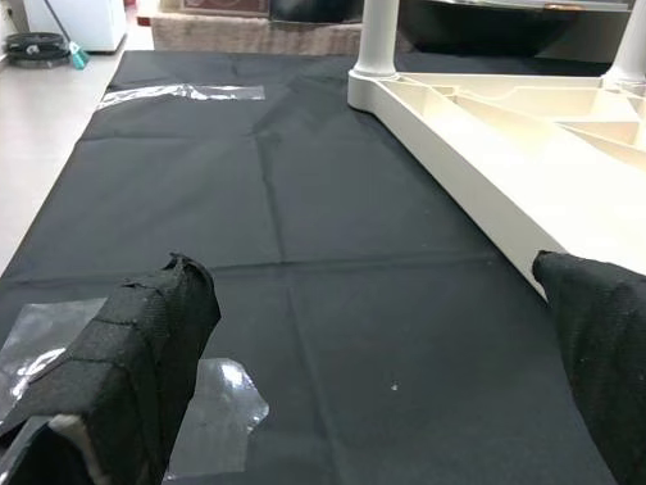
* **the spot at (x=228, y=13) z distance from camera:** 1128 mm.
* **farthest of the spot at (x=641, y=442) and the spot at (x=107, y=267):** The spot at (x=107, y=267).
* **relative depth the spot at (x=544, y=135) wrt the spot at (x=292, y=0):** -651 mm.
